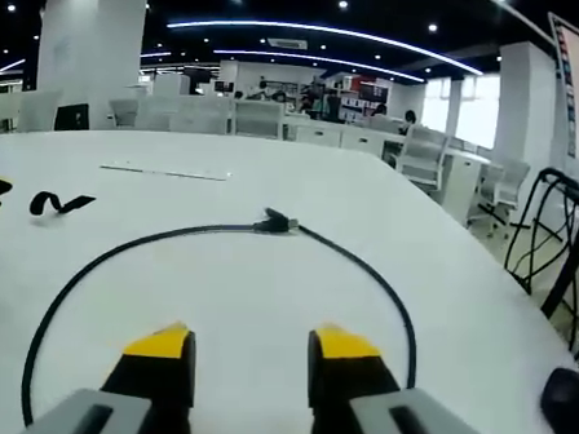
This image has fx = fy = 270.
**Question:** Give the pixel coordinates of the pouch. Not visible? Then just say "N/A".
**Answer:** N/A

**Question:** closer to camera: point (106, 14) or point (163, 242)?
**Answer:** Point (163, 242).

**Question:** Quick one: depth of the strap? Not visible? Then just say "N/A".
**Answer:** Roughly 0.270 m.

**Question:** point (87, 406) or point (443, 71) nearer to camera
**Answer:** Point (87, 406).

